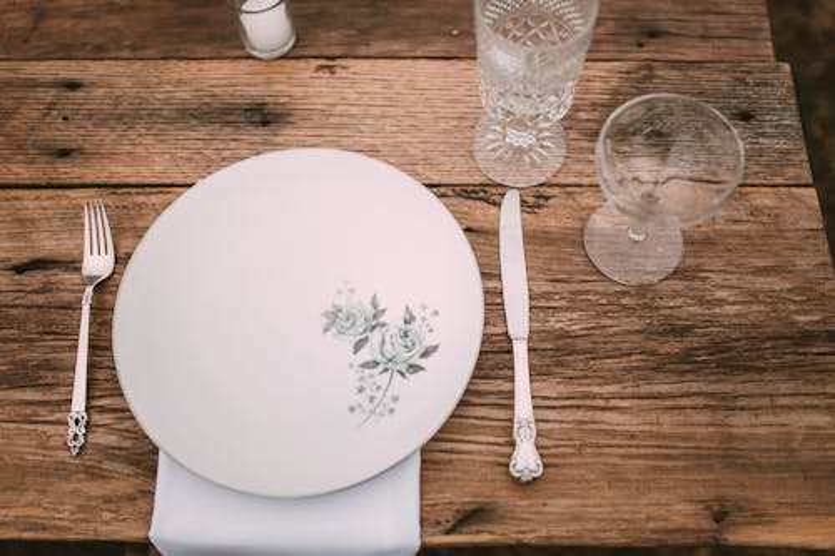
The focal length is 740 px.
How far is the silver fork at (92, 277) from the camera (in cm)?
69.2
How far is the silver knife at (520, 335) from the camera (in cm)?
65.2
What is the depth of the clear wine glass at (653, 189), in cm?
69.6
